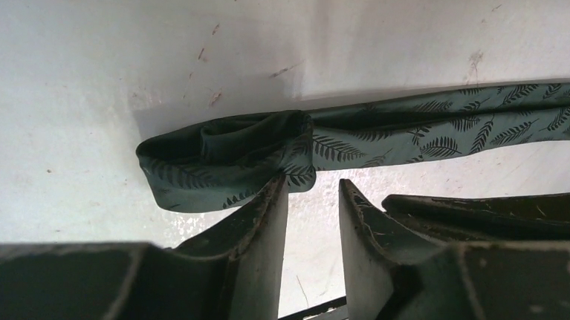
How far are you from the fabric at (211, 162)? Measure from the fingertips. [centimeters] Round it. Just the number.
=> 5
